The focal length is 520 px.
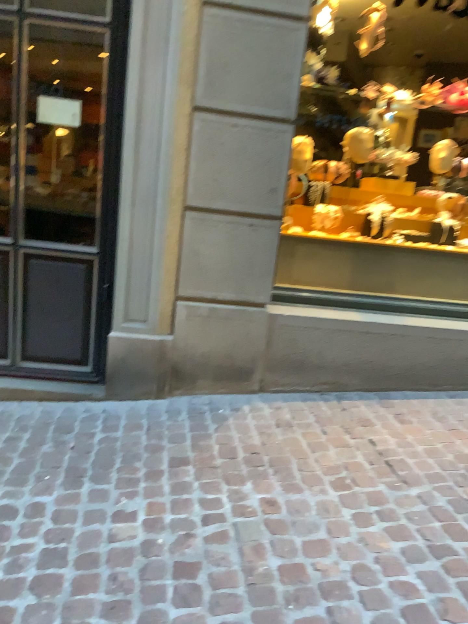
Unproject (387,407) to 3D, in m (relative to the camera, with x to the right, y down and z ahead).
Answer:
(0.84, 0.55, 2.83)

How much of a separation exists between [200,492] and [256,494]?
218mm

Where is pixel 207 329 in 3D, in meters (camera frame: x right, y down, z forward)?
(-0.14, 0.13, 2.85)

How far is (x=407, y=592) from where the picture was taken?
61.7 inches

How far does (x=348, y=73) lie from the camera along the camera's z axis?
3139 millimetres

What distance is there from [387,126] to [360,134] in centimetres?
18

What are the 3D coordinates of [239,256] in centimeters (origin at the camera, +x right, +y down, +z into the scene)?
(3, -26, 278)

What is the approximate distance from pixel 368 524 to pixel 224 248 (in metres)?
1.51

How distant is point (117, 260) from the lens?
2.70 metres

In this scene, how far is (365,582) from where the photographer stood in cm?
160

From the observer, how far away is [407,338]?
2.99 m

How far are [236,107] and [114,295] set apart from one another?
1143 millimetres

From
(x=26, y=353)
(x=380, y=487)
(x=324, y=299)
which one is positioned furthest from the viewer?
(x=324, y=299)

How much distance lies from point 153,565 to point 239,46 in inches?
89.8

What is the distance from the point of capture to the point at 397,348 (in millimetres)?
3006

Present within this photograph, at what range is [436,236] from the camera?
3.32 metres

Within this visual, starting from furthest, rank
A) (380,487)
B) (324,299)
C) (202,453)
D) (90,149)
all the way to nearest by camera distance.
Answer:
1. (324,299)
2. (90,149)
3. (202,453)
4. (380,487)

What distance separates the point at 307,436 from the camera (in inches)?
97.8

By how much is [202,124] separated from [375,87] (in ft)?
4.00

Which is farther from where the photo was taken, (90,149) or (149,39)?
(90,149)

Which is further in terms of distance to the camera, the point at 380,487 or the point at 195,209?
the point at 195,209

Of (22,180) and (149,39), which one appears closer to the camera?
(149,39)

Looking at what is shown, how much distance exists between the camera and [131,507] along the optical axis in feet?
6.28
